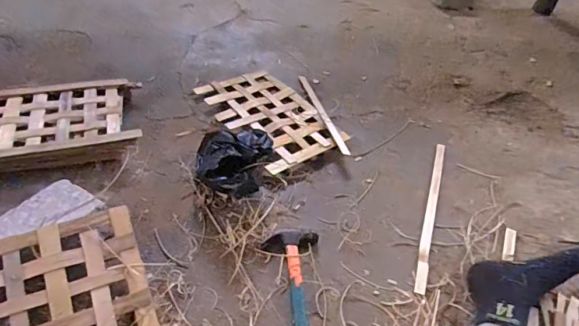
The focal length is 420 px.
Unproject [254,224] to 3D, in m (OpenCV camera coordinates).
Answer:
(-0.066, 0.118, 0.802)

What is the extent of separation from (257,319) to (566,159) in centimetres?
85.4

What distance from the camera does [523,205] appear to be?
0.912m

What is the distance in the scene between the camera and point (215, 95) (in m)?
1.053

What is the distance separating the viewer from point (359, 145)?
0.973 meters

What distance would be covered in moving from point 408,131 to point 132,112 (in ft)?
2.176

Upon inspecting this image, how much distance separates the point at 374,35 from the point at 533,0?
0.780 meters

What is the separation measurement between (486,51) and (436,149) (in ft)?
1.771

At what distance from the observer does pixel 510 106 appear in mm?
1164

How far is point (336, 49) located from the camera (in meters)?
1.300

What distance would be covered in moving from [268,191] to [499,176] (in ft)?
1.751

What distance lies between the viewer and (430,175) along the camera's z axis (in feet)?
3.076

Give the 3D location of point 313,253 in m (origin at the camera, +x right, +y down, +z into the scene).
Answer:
(0.044, 0.165, 0.769)

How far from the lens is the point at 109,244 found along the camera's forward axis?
2.299ft

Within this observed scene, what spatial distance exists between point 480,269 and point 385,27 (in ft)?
3.067

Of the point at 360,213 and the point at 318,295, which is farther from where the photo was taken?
the point at 360,213

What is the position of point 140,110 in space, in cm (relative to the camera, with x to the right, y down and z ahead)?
(-35.3, -12.4, 100.0)

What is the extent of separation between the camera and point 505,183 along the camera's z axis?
3.109ft

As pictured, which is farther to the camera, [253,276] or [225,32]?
[225,32]

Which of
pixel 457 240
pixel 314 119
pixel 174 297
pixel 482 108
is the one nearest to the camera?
pixel 174 297

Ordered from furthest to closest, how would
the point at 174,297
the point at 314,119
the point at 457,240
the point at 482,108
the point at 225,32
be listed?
the point at 225,32
the point at 482,108
the point at 314,119
the point at 457,240
the point at 174,297

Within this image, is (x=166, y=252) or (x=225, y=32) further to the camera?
(x=225, y=32)

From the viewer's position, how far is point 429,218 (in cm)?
85.3
